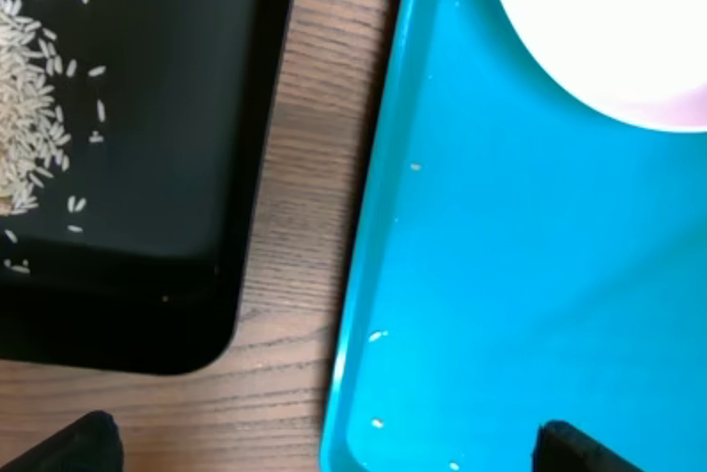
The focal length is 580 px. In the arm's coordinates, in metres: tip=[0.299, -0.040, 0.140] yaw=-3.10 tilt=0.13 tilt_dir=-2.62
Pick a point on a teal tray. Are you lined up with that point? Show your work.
Teal tray: pixel (598, 265)
Going straight down, the gripper lands at: (285, 181)
Error right in the image ≈ 0.140 m
Error up in the image ≈ -0.043 m
Image right, in the arm's axes = (cos(yaw), sin(yaw)) = (cos(-3.10), sin(-3.10)) = (-0.999, -0.042)
Image up, in the arm's axes = (-sin(yaw), cos(yaw)) = (0.042, -0.999)
Move = error right × image right + error up × image up = 0.140 × (-0.999, -0.042) + (-0.043) × (0.042, -0.999) = (-0.142, 0.037) m
New position = tip + move = (0.299, -0.040) + (-0.142, 0.037) = (0.157, -0.003) m
Length of the move = √((-0.142)² + 0.037²) = 0.147 m
Lined up (within 0.02 m)? 0.147 ≥ 0.02, so no
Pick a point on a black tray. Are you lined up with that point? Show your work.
Black tray: pixel (121, 306)
Going straight down, the gripper lands at: (285, 181)
Error right in the image ≈ -0.070 m
Error up in the image ≈ -0.050 m
Image right, in the arm's axes = (cos(yaw), sin(yaw)) = (cos(-3.10), sin(-3.10)) = (-0.999, -0.042)
Image up, in the arm's axes = (-sin(yaw), cos(yaw)) = (0.042, -0.999)
Move = error right × image right + error up × image up = -0.070 × (-0.999, -0.042) + (-0.050) × (0.042, -0.999) = (0.068, 0.053) m
New position = tip + move = (0.299, -0.040) + (0.068, 0.053) = (0.367, 0.013) m
Length of the move = √(0.068² + 0.053²) = 0.086 m
Lined up (within 0.02 m)? 0.086 ≥ 0.02, so no
